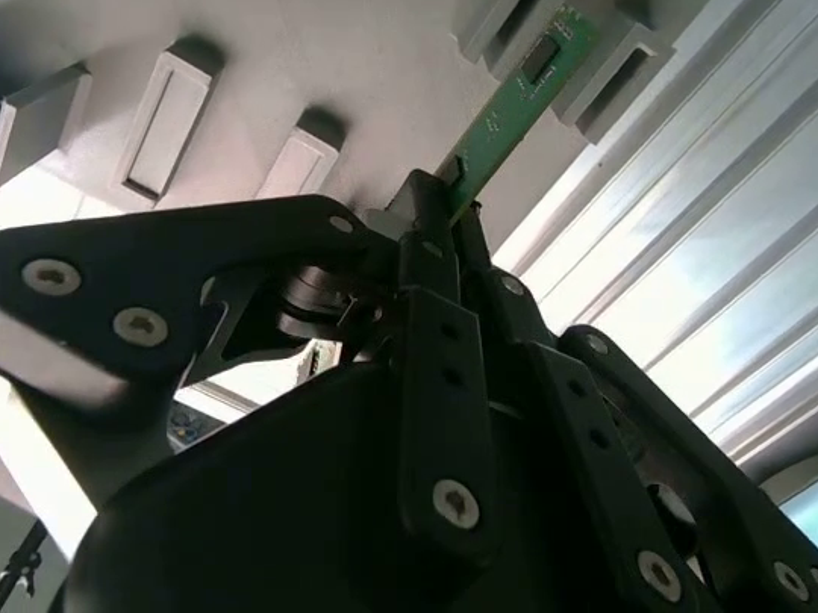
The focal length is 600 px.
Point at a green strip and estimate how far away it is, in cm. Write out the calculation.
Pixel: (546, 68)
Endpoints: (452, 190), (584, 18)
Span in the image = sqrt((584 - 452)^2 + (190 - 18)^2) = 217 px
True span ≈ 5.1 cm
Depth = focal length * true span / span in the image = 600 * 5.1 / 217 = 14.1 cm
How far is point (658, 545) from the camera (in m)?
0.072
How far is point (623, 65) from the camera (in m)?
0.179
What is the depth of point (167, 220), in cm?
9.5
